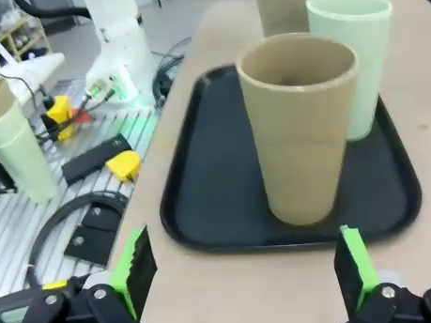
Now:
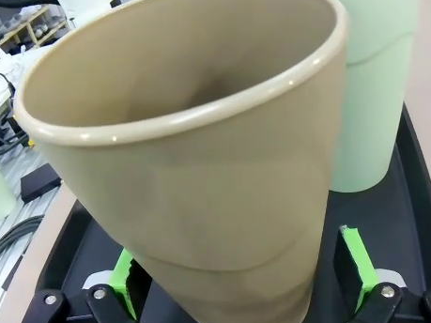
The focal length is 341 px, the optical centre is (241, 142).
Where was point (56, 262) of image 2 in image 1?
[169, 195]
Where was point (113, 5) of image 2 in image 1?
[138, 20]
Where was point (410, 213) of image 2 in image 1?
[386, 151]
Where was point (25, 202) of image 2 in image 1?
[69, 185]
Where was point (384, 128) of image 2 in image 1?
[369, 102]
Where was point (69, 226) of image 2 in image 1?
[171, 173]
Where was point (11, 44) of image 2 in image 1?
out of view
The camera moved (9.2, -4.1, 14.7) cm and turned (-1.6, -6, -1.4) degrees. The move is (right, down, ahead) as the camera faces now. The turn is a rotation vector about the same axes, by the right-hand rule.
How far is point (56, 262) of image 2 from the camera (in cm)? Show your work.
Same point in image 1: (169, 195)
Lens distortion: too large to triangulate
Depth ~ 21.0 cm
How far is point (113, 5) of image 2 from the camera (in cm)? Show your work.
Same point in image 1: (138, 20)
Lens distortion: too large to triangulate
Depth ~ 59.2 cm
